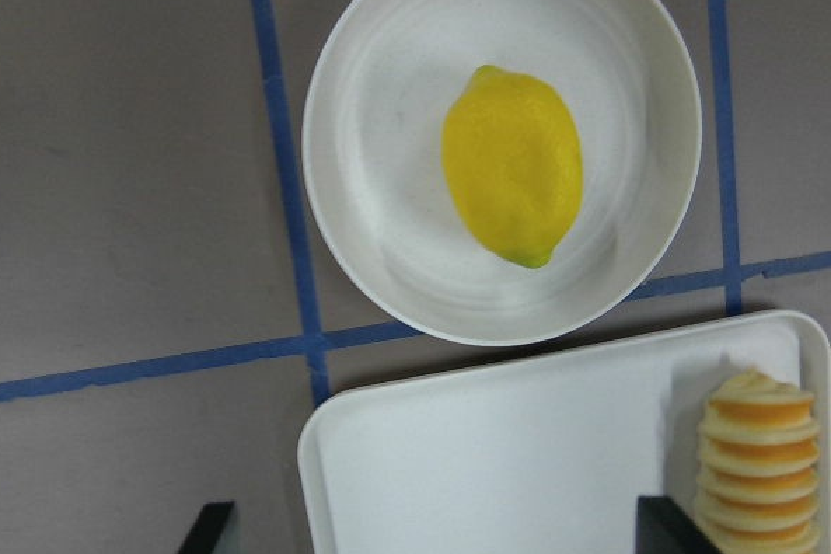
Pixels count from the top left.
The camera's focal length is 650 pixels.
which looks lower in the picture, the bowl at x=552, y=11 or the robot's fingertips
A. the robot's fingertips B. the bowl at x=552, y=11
A. the robot's fingertips
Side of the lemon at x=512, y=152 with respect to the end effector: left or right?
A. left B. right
B. right
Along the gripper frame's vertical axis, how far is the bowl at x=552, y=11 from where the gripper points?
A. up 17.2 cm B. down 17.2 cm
A. up 17.2 cm
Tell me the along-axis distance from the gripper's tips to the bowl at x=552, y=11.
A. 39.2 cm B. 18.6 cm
B. 18.6 cm
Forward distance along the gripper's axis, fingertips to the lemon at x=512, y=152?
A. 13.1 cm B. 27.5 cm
A. 13.1 cm
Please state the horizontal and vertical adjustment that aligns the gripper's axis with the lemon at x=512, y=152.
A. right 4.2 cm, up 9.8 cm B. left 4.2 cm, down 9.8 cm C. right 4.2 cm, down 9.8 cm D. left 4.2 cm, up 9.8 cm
A. right 4.2 cm, up 9.8 cm
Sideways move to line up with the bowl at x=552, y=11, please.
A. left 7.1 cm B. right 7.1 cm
B. right 7.1 cm
